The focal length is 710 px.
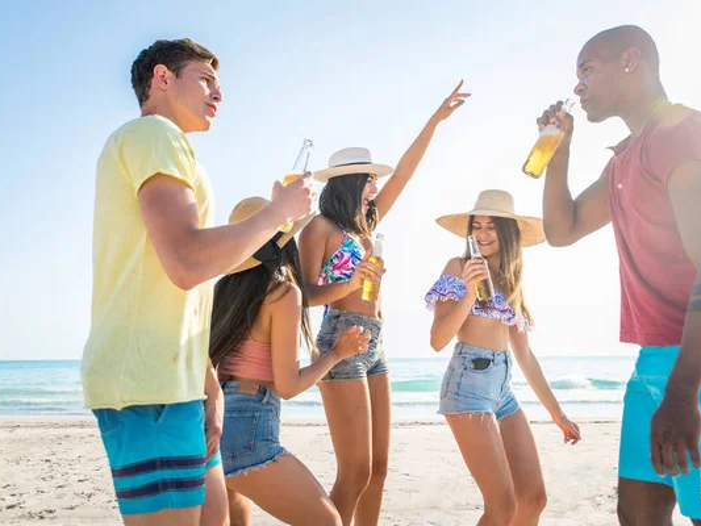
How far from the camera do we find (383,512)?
6.38m

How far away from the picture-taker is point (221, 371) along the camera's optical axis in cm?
343

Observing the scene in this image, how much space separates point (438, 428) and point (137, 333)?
11.3m

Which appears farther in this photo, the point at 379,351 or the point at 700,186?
the point at 379,351

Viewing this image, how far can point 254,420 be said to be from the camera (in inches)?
130

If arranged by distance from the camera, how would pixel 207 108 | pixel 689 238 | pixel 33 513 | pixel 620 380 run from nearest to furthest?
pixel 689 238
pixel 207 108
pixel 33 513
pixel 620 380

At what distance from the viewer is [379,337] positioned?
4.51 meters

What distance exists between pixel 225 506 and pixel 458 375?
2004 millimetres

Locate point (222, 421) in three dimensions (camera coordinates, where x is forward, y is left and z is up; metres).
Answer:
(3.18, 0.57, -0.71)

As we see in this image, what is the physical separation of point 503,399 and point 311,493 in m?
1.75

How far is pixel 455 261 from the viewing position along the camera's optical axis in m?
4.56

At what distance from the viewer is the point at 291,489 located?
10.2 feet

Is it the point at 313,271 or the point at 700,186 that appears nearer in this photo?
the point at 700,186

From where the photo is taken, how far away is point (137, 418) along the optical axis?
213 cm

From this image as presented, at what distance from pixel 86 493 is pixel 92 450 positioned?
10.8 ft

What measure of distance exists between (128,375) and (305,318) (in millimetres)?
1778

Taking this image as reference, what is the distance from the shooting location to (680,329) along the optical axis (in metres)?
2.41

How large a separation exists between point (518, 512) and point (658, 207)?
247 centimetres

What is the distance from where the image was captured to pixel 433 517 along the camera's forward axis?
6.15m

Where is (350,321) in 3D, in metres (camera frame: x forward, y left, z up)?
(4.42, 0.00, -0.36)

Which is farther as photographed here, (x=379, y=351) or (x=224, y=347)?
(x=379, y=351)

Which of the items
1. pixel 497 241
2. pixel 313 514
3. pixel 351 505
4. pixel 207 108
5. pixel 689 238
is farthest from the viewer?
pixel 497 241

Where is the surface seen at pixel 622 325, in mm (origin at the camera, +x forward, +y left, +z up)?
(2718, -1046, -240)
